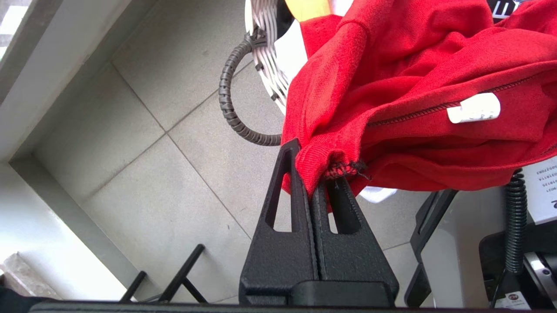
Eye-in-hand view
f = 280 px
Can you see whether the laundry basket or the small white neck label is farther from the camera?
The laundry basket
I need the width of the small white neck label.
~1.2 centimetres
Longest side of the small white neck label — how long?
~2.5 centimetres
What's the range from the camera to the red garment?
~19.4 centimetres
